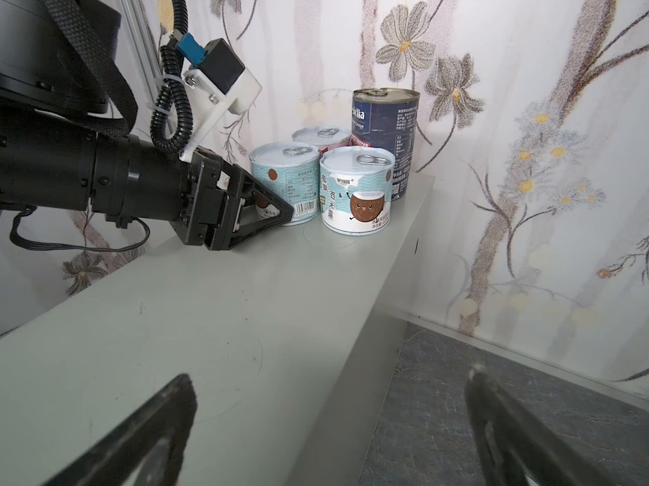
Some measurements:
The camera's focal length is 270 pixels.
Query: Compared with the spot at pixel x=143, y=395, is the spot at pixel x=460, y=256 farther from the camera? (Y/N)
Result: Y
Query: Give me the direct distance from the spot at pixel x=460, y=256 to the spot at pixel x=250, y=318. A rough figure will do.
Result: 49 centimetres
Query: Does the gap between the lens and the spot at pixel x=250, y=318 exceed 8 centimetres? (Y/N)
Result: Y
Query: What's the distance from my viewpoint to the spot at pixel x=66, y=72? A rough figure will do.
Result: 15 centimetres
